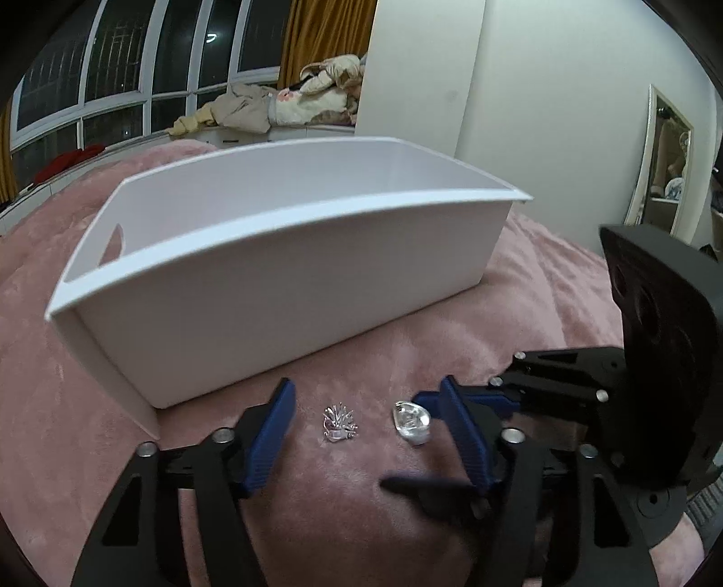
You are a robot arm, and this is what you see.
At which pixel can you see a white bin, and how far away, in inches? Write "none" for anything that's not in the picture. (280,289), 4.6 inches
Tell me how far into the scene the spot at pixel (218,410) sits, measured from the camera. 5.1 inches.
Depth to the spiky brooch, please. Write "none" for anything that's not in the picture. 5.3 inches.
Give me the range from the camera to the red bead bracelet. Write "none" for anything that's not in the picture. none
